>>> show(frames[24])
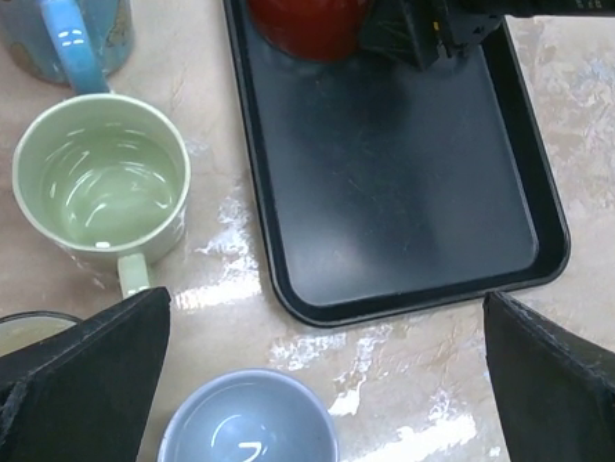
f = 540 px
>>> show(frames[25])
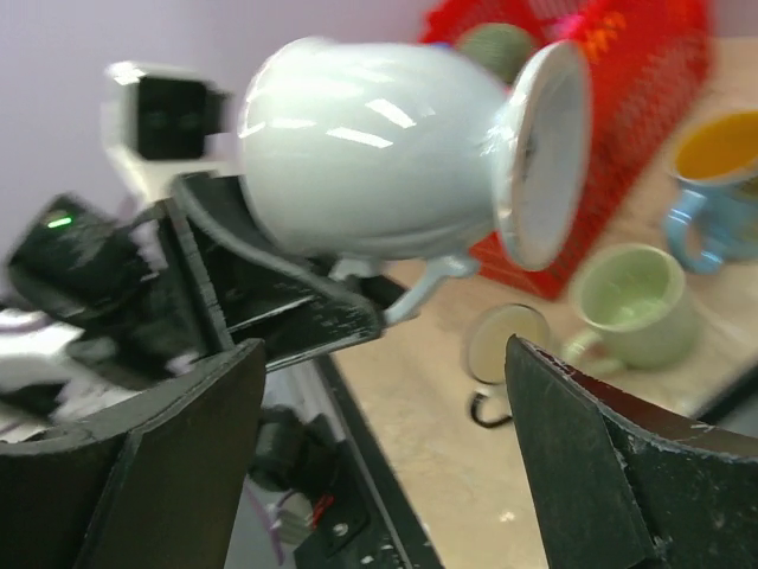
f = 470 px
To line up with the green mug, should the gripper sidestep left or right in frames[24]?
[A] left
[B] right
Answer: [A]
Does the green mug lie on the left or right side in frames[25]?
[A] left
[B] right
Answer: [B]
